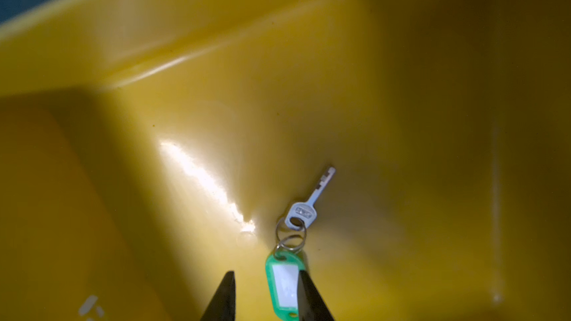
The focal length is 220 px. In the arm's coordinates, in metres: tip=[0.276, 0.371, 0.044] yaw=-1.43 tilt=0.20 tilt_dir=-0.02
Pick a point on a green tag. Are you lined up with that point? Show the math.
Green tag: pixel (282, 270)
Spot straight below the gripper: (259, 250)
Gap right in the image ≈ 0.012 m
Gap up in the image ≈ -0.008 m
Image right, in the arm's axes = (cos(yaw), sin(yaw)) = (cos(-1.43), sin(-1.43)) = (0.140, -0.990)
Image up, in the arm's axes = (-sin(yaw), cos(yaw)) = (0.990, 0.140)
Move = gap right × image right + gap up × image up = 0.012 × (0.140, -0.990) + (-0.008) × (0.990, 0.140) = (-0.006, -0.013) m
Goal = tip + move = (0.276, 0.371) + (-0.006, -0.013) = (0.270, 0.358) m
Length of the move = √((-0.006)² + (-0.013)²) = 0.014 m
Lined up (within 0.02 m)? 0.014 < 0.02, so yes
